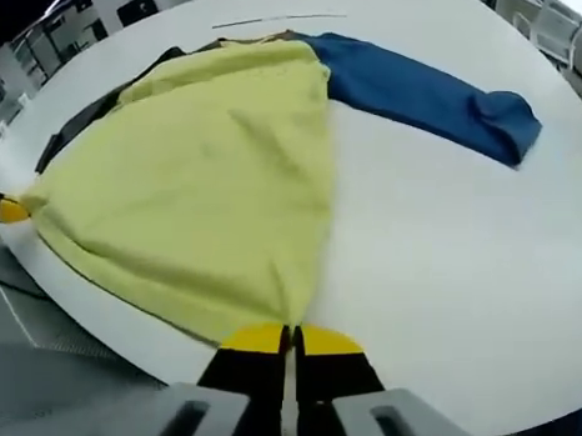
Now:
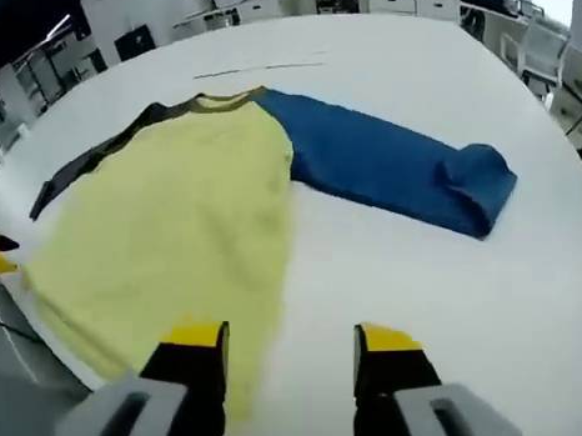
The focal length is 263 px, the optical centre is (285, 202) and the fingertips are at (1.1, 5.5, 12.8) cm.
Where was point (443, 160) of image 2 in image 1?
[474, 98]
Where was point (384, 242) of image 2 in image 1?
[426, 158]
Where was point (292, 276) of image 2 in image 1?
[338, 181]
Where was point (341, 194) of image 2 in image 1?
[378, 112]
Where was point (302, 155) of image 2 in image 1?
[338, 79]
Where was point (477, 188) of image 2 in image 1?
[508, 125]
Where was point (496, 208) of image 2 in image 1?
[525, 145]
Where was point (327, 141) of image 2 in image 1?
[362, 70]
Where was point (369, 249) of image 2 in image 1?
[412, 163]
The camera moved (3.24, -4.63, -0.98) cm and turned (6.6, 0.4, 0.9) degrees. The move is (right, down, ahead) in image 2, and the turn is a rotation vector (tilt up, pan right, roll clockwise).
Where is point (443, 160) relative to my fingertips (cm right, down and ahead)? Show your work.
In image 1: (474, 98)
Lens distortion: too large to triangulate
Depth ≈ 23.5 cm
Right of the camera ≈ 16.3 cm
Down from the camera ≈ -4.3 cm
From the fingertips = (right, down, depth) − fingertips = (16.3, -4.3, 23.5) − (1.1, 5.5, 12.8) = (15.2, -9.8, 10.7) cm
Between the fingers? no
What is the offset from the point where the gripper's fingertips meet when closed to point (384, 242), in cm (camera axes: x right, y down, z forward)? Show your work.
In image 1: (426, 158)
Lens distortion: too large to triangulate
Depth ≈ 19.5 cm
Right of the camera ≈ 7.7 cm
Down from the camera ≈ 3.2 cm
From the fingertips = (right, down, depth) − fingertips = (7.7, 3.2, 19.5) − (1.1, 5.5, 12.8) = (6.6, -2.3, 6.7) cm
Between the fingers? no
